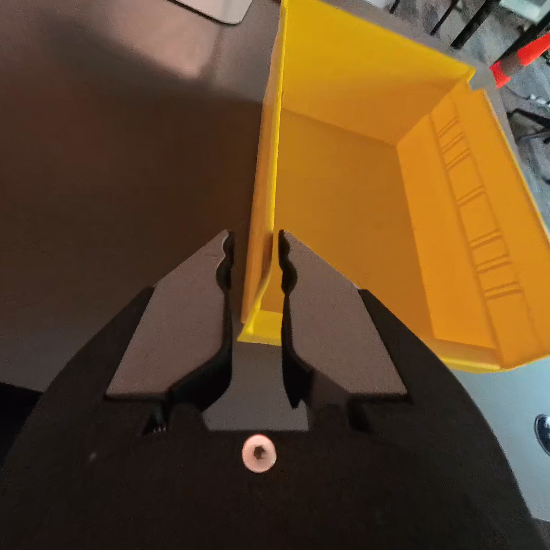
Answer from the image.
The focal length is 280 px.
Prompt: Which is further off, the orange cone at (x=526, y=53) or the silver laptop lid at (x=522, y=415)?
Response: the orange cone

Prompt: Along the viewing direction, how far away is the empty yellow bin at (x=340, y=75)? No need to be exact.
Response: about 12 in

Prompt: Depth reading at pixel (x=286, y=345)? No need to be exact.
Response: about 3 in

